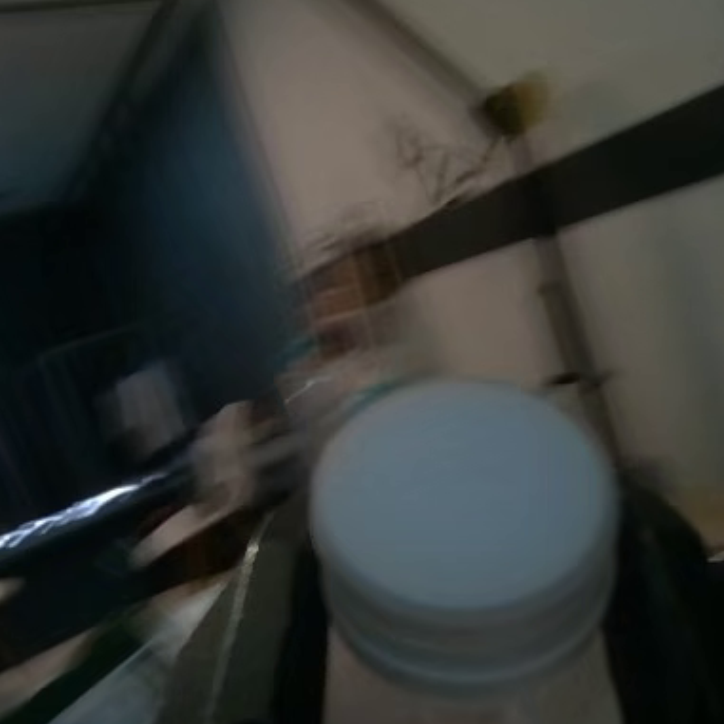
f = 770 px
[request] how wide would u say the white cap is
I need it in millimetres. Just the number.
[reply] 33
[request] Give me the range from the camera to the white cap. I need it in millimetres. Just the number.
[reply] 81
